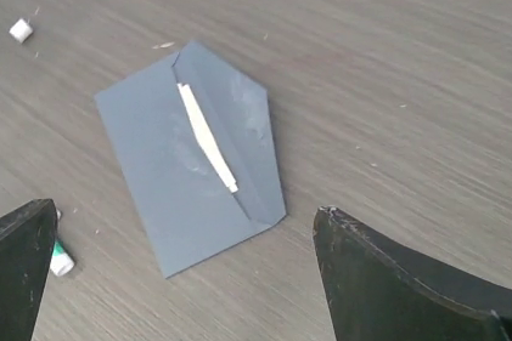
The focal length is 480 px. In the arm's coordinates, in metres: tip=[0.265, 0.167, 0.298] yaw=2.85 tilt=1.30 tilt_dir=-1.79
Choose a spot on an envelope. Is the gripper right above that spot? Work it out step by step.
Envelope: pixel (198, 208)
Where the gripper would land: (271, 312)
Gap right in the picture ≈ -0.062 m
Gap up in the picture ≈ 0.095 m
Picture right, in the arm's axes = (cos(yaw), sin(yaw)) = (cos(2.85), sin(2.85)) = (-0.958, 0.287)
Picture up, in the arm's axes = (-sin(yaw), cos(yaw)) = (-0.287, -0.958)
Move = gap right * picture right + gap up * picture up = -0.062 * (-0.958, 0.287) + 0.095 * (-0.287, -0.958) = (0.032, -0.109) m
New position = tip + move = (0.265, 0.167) + (0.032, -0.109) = (0.297, 0.058) m
Length of the move = sqrt(0.032^2 + (-0.109)^2) = 0.114 m
Lined up (within 0.02 m)? 0.114 >= 0.02, so no
